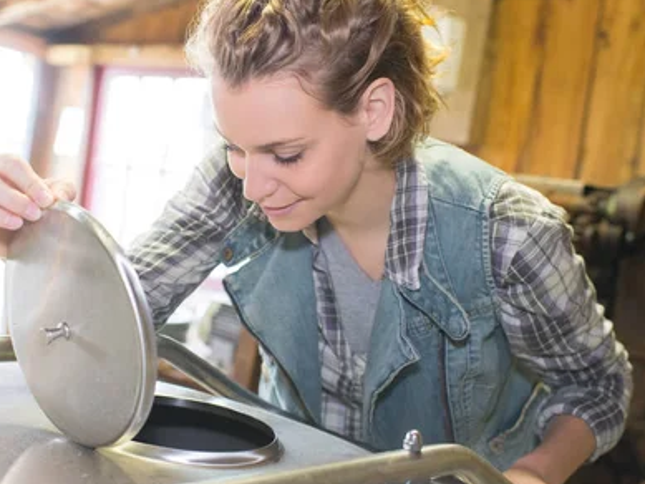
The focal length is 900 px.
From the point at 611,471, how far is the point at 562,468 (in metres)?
1.14

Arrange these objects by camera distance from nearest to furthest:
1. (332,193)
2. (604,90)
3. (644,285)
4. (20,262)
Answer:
(20,262) < (332,193) < (644,285) < (604,90)

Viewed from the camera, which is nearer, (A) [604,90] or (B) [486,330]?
(B) [486,330]

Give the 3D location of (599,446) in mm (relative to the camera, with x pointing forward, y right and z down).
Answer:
(1200, 364, 270)

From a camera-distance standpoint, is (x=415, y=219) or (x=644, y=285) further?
(x=644, y=285)

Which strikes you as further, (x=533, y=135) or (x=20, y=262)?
(x=533, y=135)

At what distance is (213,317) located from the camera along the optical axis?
9.72 feet

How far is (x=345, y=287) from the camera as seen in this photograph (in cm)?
131

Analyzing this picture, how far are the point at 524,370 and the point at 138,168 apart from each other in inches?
161

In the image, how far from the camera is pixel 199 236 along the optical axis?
1307 millimetres

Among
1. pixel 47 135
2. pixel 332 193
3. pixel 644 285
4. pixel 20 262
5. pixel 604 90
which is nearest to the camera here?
pixel 20 262

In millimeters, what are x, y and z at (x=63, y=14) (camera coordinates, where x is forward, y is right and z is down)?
(4976, -1442, -1271)

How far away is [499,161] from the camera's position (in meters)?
3.71

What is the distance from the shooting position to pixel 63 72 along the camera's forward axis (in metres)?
5.48

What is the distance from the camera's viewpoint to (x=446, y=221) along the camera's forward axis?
3.90 ft

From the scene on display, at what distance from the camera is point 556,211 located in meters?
1.19

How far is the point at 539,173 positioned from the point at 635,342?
5.21ft

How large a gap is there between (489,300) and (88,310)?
1.94ft

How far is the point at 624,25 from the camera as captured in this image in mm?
3411

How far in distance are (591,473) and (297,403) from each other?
1.08 metres

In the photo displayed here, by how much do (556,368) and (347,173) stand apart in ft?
1.32

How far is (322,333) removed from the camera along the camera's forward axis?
1.30 metres

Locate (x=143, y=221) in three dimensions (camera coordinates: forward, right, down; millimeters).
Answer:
(5181, -1038, -120)
